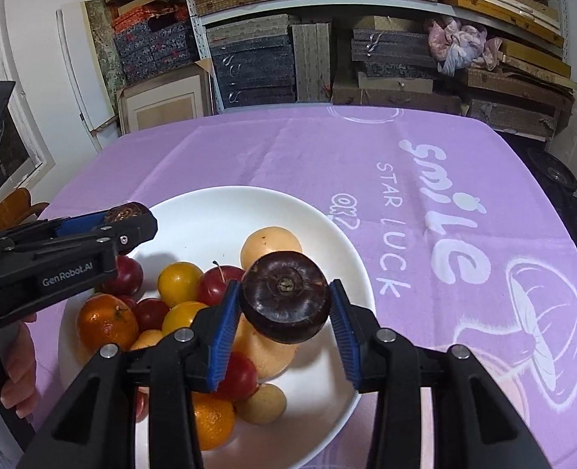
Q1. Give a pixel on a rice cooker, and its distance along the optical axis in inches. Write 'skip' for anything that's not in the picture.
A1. skip

